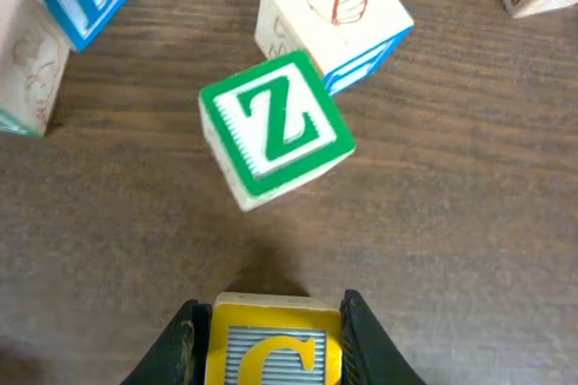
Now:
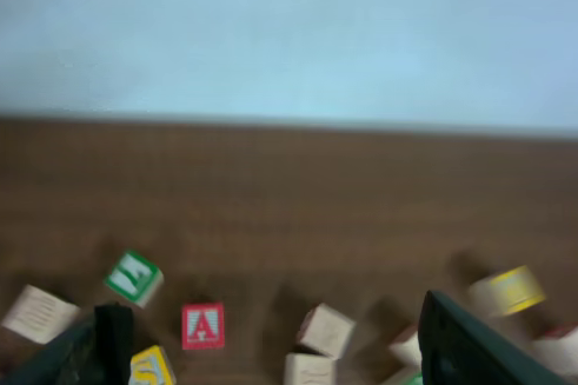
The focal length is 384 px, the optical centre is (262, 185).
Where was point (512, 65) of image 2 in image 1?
out of view
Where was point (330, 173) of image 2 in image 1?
out of view
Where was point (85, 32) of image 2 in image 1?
out of view
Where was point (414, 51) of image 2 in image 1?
out of view
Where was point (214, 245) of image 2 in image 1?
out of view
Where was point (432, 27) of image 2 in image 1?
out of view
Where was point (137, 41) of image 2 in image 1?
out of view
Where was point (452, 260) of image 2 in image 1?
out of view
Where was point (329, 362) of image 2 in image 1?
[19, 8]
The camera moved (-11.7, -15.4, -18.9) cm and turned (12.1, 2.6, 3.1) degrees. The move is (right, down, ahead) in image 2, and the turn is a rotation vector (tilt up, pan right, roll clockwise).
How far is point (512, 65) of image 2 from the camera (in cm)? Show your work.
Match in image 1: out of view, so can't triangulate
Estimated depth ≈ 32.7 cm
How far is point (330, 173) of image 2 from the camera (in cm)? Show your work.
Match in image 1: out of view, so can't triangulate
Estimated depth ≈ 38.5 cm
